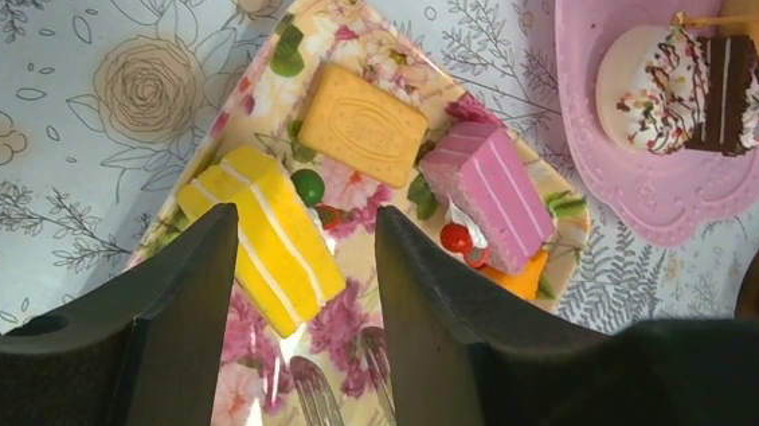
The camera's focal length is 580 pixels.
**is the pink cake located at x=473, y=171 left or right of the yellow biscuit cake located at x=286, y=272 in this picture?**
right

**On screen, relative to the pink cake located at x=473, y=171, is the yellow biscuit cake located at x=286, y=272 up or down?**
down

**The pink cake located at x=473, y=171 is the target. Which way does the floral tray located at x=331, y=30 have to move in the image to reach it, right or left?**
right

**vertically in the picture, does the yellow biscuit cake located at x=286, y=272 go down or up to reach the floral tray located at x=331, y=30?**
up

